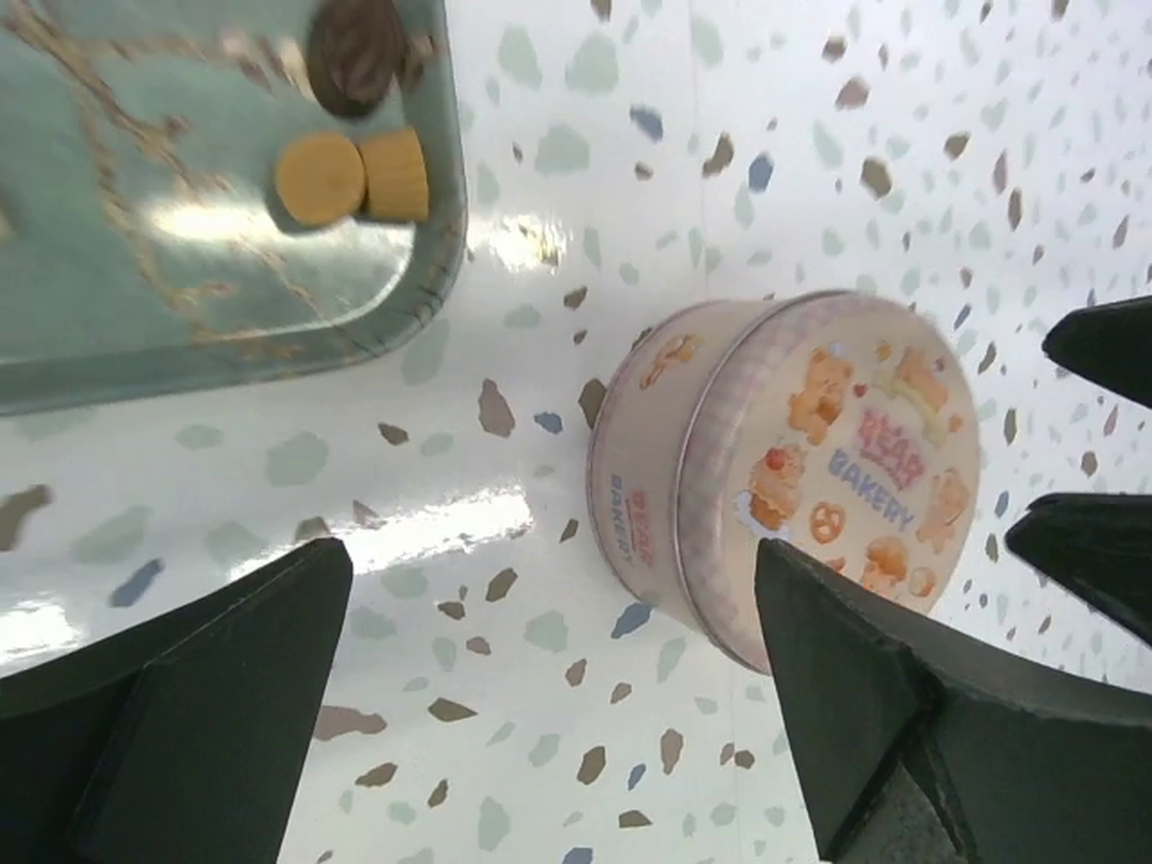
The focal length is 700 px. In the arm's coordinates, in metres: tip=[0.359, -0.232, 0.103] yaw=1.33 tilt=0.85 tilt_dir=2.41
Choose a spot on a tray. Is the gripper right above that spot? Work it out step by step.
Tray: pixel (157, 278)
Spot straight below the gripper: (421, 481)
Gap right in the image ≈ -0.072 m
Gap up in the image ≈ 0.061 m
Image right, in the arm's axes = (cos(yaw), sin(yaw)) = (cos(1.33), sin(1.33)) = (0.238, 0.971)
Image up, in the arm's axes = (-sin(yaw), cos(yaw)) = (-0.971, 0.238)
Move = gap right * image right + gap up * image up = -0.072 * (0.238, 0.971) + 0.061 * (-0.971, 0.238) = (-0.076, -0.055) m
Goal = tip + move = (0.359, -0.232) + (-0.076, -0.055) = (0.283, -0.287) m
Distance to move = sqrt((-0.076)^2 + (-0.055)^2) = 0.094 m
Lined up (within 0.02 m)? 0.094 >= 0.02, so no
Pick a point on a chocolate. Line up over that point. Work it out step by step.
Chocolate: pixel (357, 44)
Spot straight below the gripper: (421, 481)
Gap right in the image ≈ -0.021 m
Gap up in the image ≈ 0.125 m
Image right, in the arm's axes = (cos(yaw), sin(yaw)) = (cos(1.33), sin(1.33)) = (0.238, 0.971)
Image up, in the arm's axes = (-sin(yaw), cos(yaw)) = (-0.971, 0.238)
Move = gap right * image right + gap up * image up = -0.021 * (0.238, 0.971) + 0.125 * (-0.971, 0.238) = (-0.126, 0.009) m
Goal = tip + move = (0.359, -0.232) + (-0.126, 0.009) = (0.233, -0.223) m
Distance to move = sqrt((-0.126)^2 + 0.009^2) = 0.126 m
Lined up already (within 0.02 m)? 0.126 >= 0.02, so no
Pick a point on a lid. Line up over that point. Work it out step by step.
Lid: pixel (834, 445)
Spot straight below the gripper: (421, 481)
Gap right in the image ≈ 0.113 m
Gap up in the image ≈ 0.013 m
Image right, in the arm's axes = (cos(yaw), sin(yaw)) = (cos(1.33), sin(1.33)) = (0.238, 0.971)
Image up, in the arm's axes = (-sin(yaw), cos(yaw)) = (-0.971, 0.238)
Move = gap right * image right + gap up * image up = 0.113 * (0.238, 0.971) + 0.013 * (-0.971, 0.238) = (0.014, 0.113) m
Goal = tip + move = (0.359, -0.232) + (0.014, 0.113) = (0.373, -0.119) m
Distance to move = sqrt(0.014^2 + 0.113^2) = 0.114 m
Lined up already (within 0.02 m)? 0.114 >= 0.02, so no
